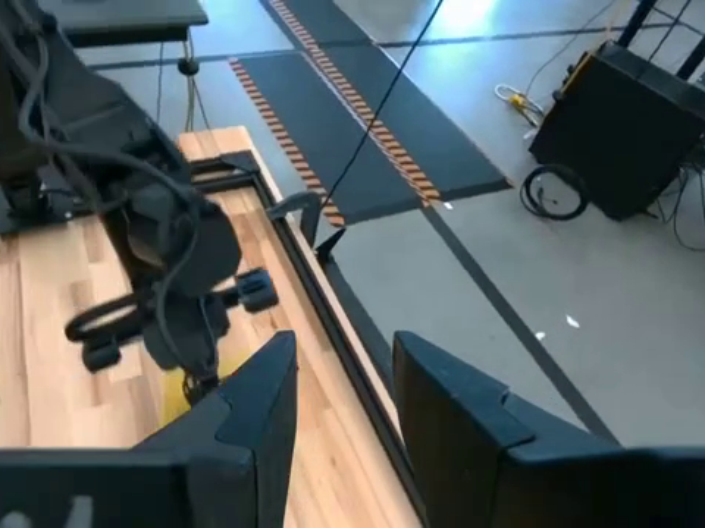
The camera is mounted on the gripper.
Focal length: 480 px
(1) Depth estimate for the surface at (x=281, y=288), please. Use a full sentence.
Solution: The distance from the camera to the surface at (x=281, y=288) is 0.73 m.
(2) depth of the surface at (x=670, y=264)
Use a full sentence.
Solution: The surface at (x=670, y=264) has a depth from the camera of 2.40 m.
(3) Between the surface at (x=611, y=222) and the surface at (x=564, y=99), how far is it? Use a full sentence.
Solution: A straight line from the surface at (x=564, y=99) to the surface at (x=611, y=222) would be 0.67 m long.
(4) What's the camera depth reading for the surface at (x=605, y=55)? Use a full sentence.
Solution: From the look of it, the surface at (x=605, y=55) is 2.39 m from the camera.
